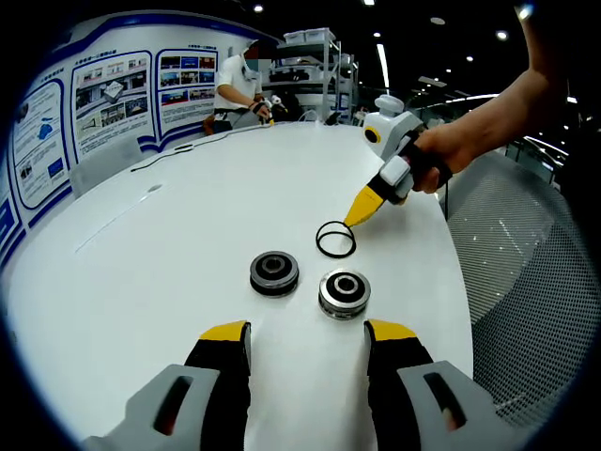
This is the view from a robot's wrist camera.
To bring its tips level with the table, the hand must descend 2.6 cm.
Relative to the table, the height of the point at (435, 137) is 12.7 cm.
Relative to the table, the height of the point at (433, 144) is 11.7 cm.
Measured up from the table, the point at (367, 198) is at 5.0 cm.
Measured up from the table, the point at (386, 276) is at 0.0 cm.
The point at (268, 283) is 1.8 cm above the table.
